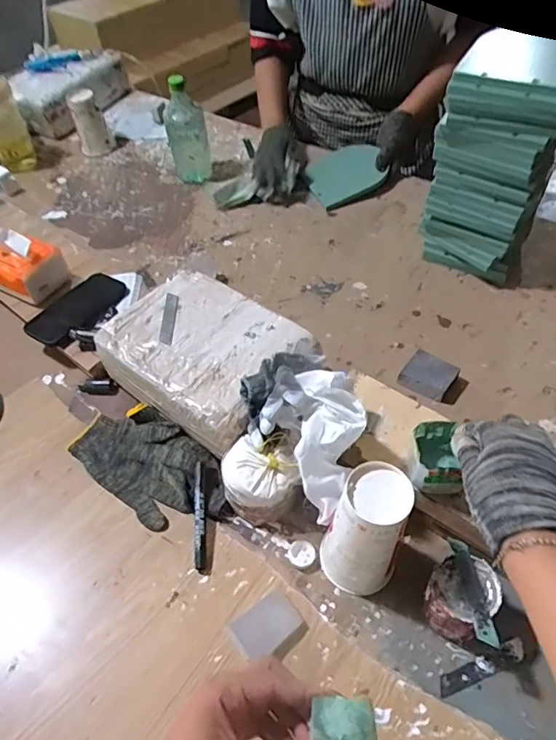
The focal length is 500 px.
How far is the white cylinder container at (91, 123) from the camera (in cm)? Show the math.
Opposite edges: (79, 90), (101, 156)
True span ≈ 15.5 cm
Span in pixels = √((101 − 79)² + (156 − 90)²) = 70 px
Distance = focal length × true span ÷ span in pixels = 500 × 15.5 ÷ 70 = 110.7 cm
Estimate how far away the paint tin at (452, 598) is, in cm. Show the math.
Opposite edges: (453, 553), (453, 642)
True span ≈ 9.1 cm
Span in pixels = 642 − 553 = 89 px
Distance = focal length × true span ÷ span in pixels = 500 × 9.1 ÷ 89 = 51.1 cm
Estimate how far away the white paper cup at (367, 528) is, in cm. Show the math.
Opposite edges: (386, 462), (344, 591)
True span ≈ 14.0 cm
Span in pixels = √((386 − 344)² + (591 − 462)²) = 136 px
Distance = focal length × true span ÷ span in pixels = 500 × 14.0 ÷ 136 = 51.5 cm
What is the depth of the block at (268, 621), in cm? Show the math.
Opposite edges: (240, 651), (297, 610)
True span ≈ 7.3 cm
Span in pixels = √((297 − 240)² + (651 − 610)²) = 70 px
Distance = focal length × true span ÷ span in pixels = 500 × 7.3 ÷ 70 = 52.1 cm
